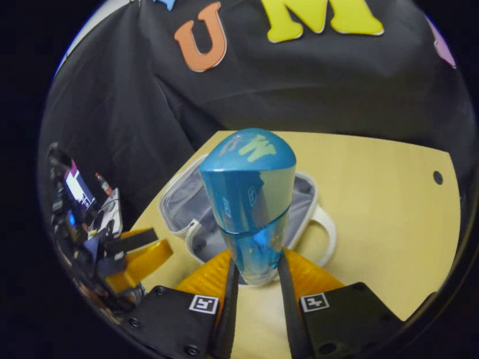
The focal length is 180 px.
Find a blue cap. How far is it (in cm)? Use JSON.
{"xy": [248, 168], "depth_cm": 6.1}
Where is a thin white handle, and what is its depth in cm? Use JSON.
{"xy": [320, 217], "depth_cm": 35.6}
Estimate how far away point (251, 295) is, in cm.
29.0
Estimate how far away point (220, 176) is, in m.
0.062
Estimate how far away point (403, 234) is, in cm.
27.1
